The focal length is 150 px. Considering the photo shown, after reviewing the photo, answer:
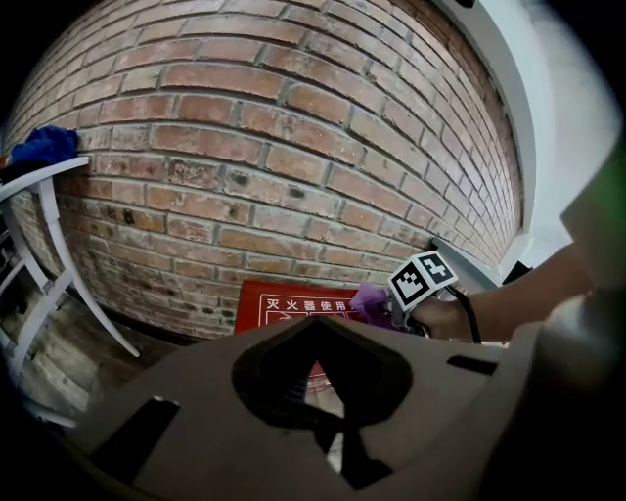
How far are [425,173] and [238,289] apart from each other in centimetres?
58.1

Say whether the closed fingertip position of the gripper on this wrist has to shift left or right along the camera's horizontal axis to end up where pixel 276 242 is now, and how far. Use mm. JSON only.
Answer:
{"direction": "left", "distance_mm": 91}

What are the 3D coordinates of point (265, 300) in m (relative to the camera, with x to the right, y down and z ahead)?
(-0.094, 0.101, 0.270)

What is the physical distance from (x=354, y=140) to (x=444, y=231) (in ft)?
1.531

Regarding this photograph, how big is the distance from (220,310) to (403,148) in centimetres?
66.1

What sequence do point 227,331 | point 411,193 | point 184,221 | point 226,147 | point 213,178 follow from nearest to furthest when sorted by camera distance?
1. point 226,147
2. point 213,178
3. point 184,221
4. point 411,193
5. point 227,331

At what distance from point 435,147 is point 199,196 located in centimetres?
54.5

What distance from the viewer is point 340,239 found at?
0.351 m

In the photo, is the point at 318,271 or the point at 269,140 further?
the point at 318,271

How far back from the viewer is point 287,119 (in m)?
0.198

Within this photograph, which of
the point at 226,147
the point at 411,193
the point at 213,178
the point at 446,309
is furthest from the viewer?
the point at 411,193

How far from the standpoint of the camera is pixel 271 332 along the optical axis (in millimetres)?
78

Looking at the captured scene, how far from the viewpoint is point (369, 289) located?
1.135 ft

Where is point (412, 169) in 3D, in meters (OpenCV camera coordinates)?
(0.234, -0.188, 0.288)

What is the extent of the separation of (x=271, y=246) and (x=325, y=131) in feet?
0.827

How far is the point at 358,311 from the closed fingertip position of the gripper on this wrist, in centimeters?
25.8

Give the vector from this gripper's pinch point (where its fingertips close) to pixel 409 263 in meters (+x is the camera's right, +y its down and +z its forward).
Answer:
(0.141, -0.030, 0.097)

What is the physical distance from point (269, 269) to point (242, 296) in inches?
4.24

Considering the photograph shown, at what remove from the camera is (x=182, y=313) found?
1.247 ft

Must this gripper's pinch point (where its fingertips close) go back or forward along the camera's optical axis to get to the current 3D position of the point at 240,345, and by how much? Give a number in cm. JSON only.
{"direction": "back", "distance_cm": 4.9}

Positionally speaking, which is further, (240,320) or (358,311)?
(358,311)

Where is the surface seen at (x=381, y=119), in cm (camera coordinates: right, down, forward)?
(13.3, -25.3, 21.9)

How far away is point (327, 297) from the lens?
1.093 ft

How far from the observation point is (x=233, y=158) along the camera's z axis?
0.211 meters

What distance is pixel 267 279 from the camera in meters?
0.371

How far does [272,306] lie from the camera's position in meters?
0.265
